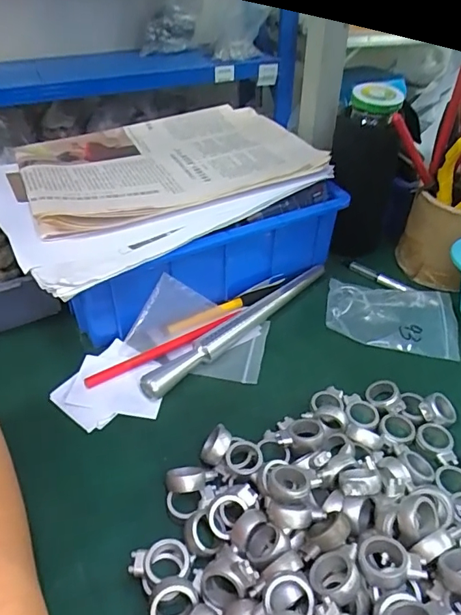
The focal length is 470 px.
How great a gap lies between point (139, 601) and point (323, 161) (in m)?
0.384

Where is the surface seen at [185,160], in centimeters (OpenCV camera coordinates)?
(-4.7, -15.3, 49.0)

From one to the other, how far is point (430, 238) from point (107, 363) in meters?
0.333

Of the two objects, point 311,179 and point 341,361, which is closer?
point 341,361

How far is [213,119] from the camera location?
1.831ft

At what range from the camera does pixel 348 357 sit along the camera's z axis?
0.412m

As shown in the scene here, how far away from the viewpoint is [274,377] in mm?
399

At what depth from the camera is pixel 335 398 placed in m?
0.374

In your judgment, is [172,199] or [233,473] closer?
[233,473]

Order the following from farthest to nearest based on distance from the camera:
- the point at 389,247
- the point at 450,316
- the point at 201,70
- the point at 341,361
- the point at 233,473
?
the point at 201,70 → the point at 389,247 → the point at 450,316 → the point at 341,361 → the point at 233,473

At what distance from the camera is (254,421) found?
356mm

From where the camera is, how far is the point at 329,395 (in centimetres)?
37.5

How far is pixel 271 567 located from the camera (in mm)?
255

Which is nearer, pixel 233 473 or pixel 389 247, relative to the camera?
pixel 233 473

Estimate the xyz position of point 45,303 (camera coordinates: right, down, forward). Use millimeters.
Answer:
(-175, -3, 444)

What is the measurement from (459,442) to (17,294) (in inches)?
15.19

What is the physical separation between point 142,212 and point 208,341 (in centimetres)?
13.0

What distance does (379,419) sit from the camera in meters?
0.361

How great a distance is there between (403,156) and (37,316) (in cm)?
39.7

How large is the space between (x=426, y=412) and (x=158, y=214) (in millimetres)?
276

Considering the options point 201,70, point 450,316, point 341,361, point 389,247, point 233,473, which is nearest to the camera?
point 233,473

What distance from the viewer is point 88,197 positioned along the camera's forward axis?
16.65 inches

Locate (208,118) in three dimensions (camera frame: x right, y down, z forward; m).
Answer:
(-0.026, -0.225, 0.561)
